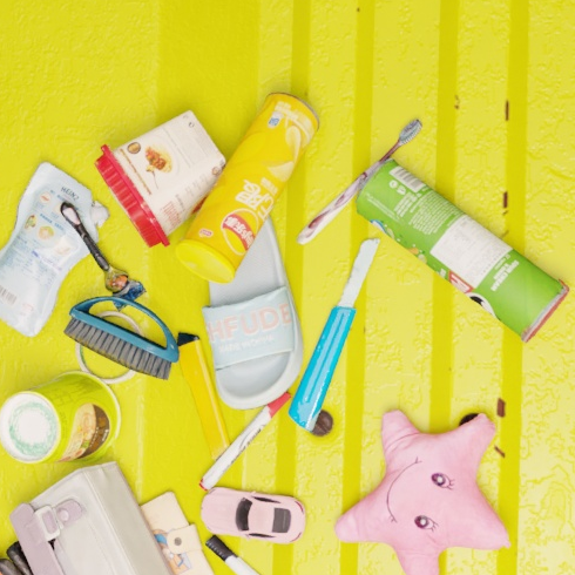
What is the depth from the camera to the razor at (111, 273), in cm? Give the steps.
Opposite edges: (60, 206), (139, 297)
True span across the line of sight ≈ 14.2 cm
Span in the image = √((139 - 60)² + (297 - 206)²) = 121 px
Focal length ≈ 1080 px
Depth = focal length × true span / span in the image = 1080 × 14.2 / 121 = 126.7 cm
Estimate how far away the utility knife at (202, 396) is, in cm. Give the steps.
Opposite edges: (182, 332), (224, 450)
True span across the line of sight ≈ 14.3 cm
Span in the image = √((224 - 182)² + (450 - 332)²) = 125 px
Depth = focal length × true span / span in the image = 1080 × 14.3 / 125 = 123.6 cm
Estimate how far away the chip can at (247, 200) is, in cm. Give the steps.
Opposite edges: (297, 97), (196, 275)
True span across the line of sight ≈ 22.2 cm
Span in the image = √((297 - 196)² + (275 - 97)²) = 205 px
Depth = focal length × true span / span in the image = 1080 × 22.2 / 205 = 117.0 cm
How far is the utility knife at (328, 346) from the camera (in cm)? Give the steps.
Opposite edges: (371, 237), (298, 425)
True span across the line of sight ≈ 22.3 cm
Span in the image = √((371 - 298)² + (425 - 237)²) = 202 px
Depth = focal length × true span / span in the image = 1080 × 22.3 / 202 = 119.2 cm
